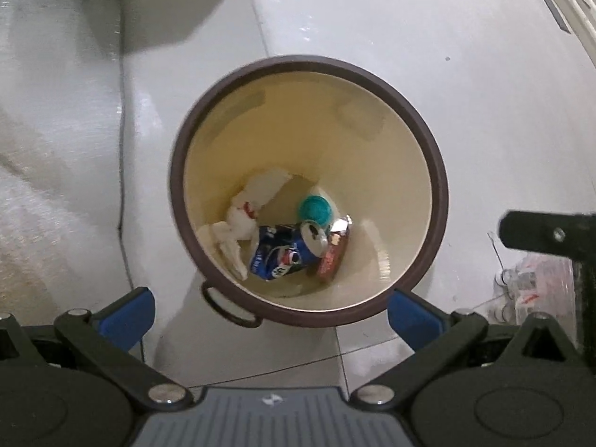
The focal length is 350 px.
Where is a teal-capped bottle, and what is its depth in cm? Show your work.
Position in the image: (314, 207)
Opposite edges: (299, 203), (334, 216)
Size in pixels = √((334 − 299)² + (216 − 203)²) = 37 px
Actual size ≈ 5.6 cm
Depth = focal length × actual size ÷ size in pixels = 350 × 5.6 ÷ 37 = 53.0 cm
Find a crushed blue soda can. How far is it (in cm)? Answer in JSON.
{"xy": [283, 250], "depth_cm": 46.7}
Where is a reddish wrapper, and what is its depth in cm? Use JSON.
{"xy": [330, 250], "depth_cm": 49.0}
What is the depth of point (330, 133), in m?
0.429
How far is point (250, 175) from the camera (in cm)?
51.6
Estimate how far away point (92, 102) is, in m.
0.412
